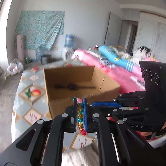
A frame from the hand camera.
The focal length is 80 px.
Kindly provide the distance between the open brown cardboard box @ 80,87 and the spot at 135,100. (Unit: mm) About 337 millimeters apart.
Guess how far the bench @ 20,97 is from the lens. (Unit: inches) Depth: 11.4 inches.
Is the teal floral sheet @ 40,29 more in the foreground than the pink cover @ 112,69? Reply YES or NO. NO
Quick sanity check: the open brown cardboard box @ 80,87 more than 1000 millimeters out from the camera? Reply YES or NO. NO
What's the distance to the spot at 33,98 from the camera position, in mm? Roughly 311 millimeters from the viewpoint.
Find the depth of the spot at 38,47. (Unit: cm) Estimated at 161.2 centimeters.
